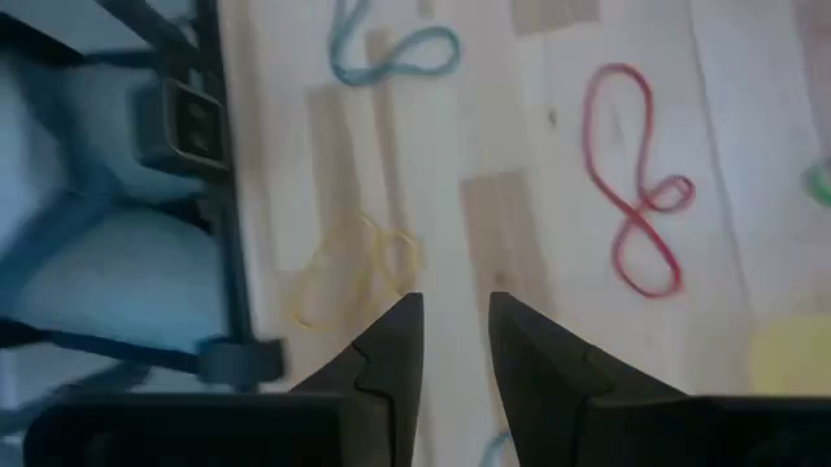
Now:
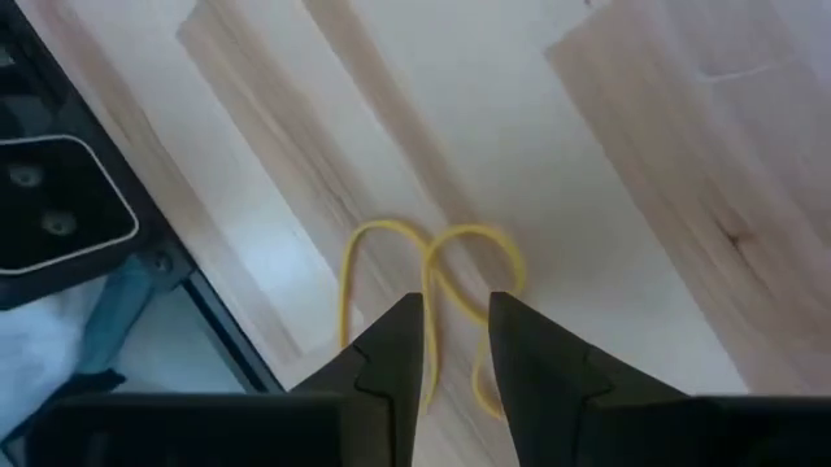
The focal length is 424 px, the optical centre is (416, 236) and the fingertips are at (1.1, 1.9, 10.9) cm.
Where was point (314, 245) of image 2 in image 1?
[319, 215]
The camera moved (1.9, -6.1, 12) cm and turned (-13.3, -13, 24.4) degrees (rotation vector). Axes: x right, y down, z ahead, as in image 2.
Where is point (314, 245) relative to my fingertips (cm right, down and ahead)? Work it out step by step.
Match in image 1: (319, 215)
Lens distortion: small
Without the rotation = (319, 215) rotated by (13.3, 13, -24.4) degrees = (392, 141)
Shift in y = 141 − 245 = -104 px
Pixels from centre = 141 − 236 = -95 px
Depth = (focal length × move down − pixels from centre × move ahead) ÷ shift = (424 × (-6.1) − (-95) × 12) ÷ (-104) = (-2586.4 − (-1140)) ÷ (-104) = -1446.4 ÷ (-104) = 13.9 cm
Right of the camera = (x − centre x) × depth ÷ focal length = (314 − 416) × 13.9 ÷ 424 = -3.3 cm
Down from the camera = (y − centre y) × depth ÷ focal length = (245 − 236) × 13.9 ÷ 424 = 0.3 cm
From the fingertips = (right, down, depth) − fingertips = (-3.3, 0.3, 13.9) − (1.1, 1.9, 10.9) = (-4.4, -1.6, 3.0) cm
Would the fingertips close on that exact spot? no
